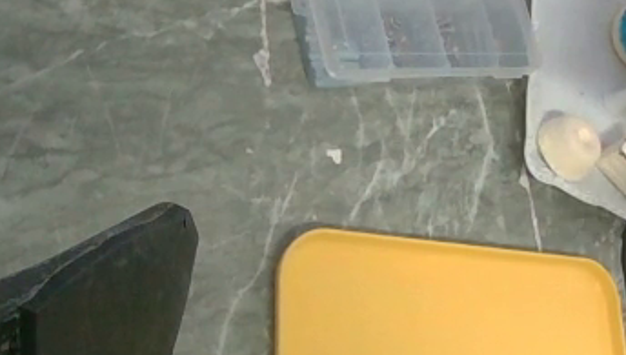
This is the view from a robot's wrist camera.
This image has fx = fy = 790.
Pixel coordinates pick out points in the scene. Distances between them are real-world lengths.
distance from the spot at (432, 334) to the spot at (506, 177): 15.2 cm
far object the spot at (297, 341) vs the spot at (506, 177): the spot at (506, 177)
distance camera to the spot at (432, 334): 54.2 cm
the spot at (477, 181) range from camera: 60.6 cm
